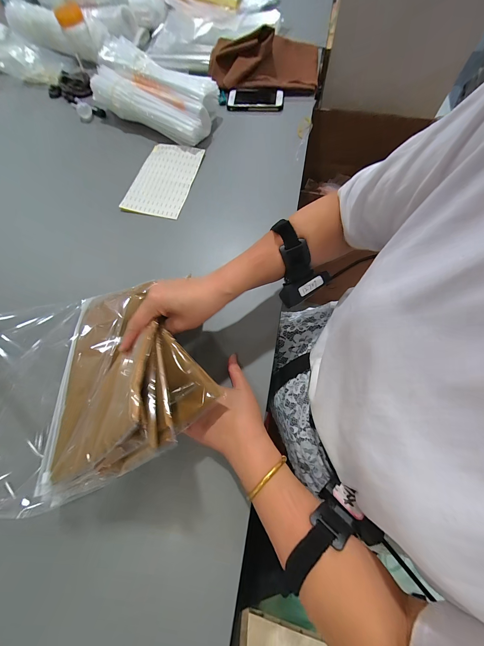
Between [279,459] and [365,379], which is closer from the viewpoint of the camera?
[365,379]

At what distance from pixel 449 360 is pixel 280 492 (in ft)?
0.721

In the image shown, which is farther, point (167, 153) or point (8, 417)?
point (167, 153)

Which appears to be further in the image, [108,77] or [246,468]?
[108,77]

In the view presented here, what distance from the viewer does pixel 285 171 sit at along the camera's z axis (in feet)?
2.553

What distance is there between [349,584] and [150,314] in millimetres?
330

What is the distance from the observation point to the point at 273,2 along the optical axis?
75.2 centimetres

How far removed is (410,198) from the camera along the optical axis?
0.783 ft

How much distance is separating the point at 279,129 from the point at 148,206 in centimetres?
41.1

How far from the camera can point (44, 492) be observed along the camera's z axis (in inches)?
11.84

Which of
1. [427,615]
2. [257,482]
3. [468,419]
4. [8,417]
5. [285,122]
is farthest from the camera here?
[285,122]

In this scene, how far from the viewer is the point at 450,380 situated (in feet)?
0.534

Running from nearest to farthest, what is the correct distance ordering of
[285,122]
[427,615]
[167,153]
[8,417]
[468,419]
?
1. [468,419]
2. [427,615]
3. [8,417]
4. [167,153]
5. [285,122]

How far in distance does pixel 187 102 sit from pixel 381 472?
2.318 ft

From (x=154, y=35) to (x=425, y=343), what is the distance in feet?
3.341

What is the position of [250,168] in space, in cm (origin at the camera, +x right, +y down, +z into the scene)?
(2.5, -44.8, 72.5)

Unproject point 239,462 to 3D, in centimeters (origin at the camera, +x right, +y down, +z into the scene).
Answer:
(-0.4, 17.2, 30.8)

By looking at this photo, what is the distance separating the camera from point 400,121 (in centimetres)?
76.9

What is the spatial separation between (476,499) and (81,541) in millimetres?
497

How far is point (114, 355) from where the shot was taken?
346mm

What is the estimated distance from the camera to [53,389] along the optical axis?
15.42 inches

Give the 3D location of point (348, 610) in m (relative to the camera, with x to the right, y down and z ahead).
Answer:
(0.088, 0.238, 0.208)

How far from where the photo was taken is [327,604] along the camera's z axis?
21.2 cm
